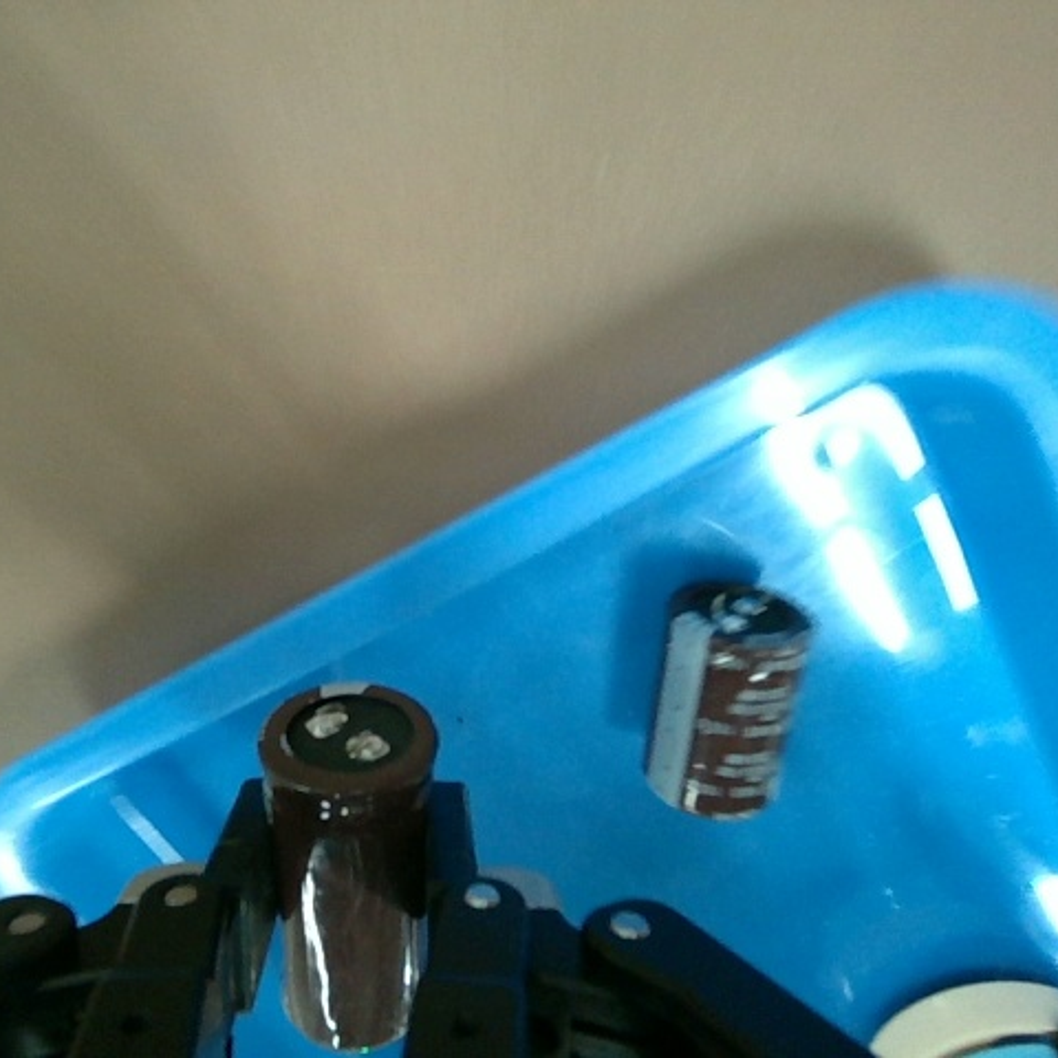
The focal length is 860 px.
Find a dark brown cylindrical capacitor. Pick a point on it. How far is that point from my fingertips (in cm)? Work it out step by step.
Where the fingertips would meet: pixel (352, 861), depth ≈ 16.4 cm
Dark brown cylindrical capacitor: pixel (347, 748), depth ≈ 13.6 cm
Ahead = object depth - fingertip depth = 13.6 - 16.4 = -2.8 cm
Right of the fingertips ≈ 0.1 cm
Down from the fingertips ≈ -2.9 cm
Straight-line distance = √(ahead² + right² + down²) = √((-2.8)² + 0.1² + (-2.9)²) = 4.0 cm
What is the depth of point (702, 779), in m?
0.186
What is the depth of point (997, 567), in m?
0.187
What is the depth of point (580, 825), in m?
0.228
